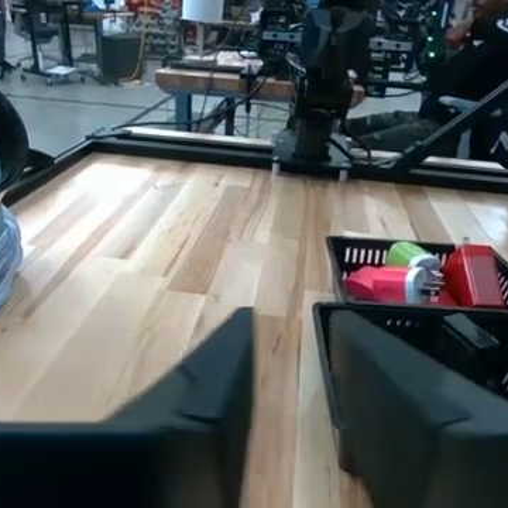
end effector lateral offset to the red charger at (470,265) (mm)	172 to the right
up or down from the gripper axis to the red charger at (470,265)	down
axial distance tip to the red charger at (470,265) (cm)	26.2
